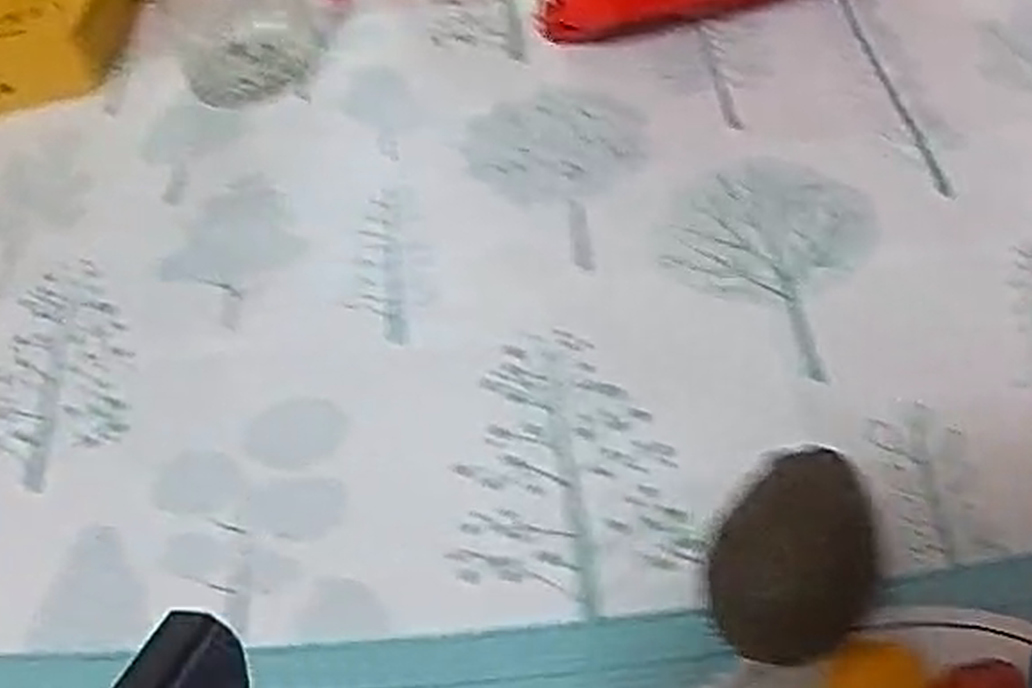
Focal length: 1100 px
Input: If the avocado gets towed away from the middle of the image, which side goes last, right or left?
Output: left
Input: Trimming one side off the image so that the avocado stays in, which side goes, the right or left?
Output: left
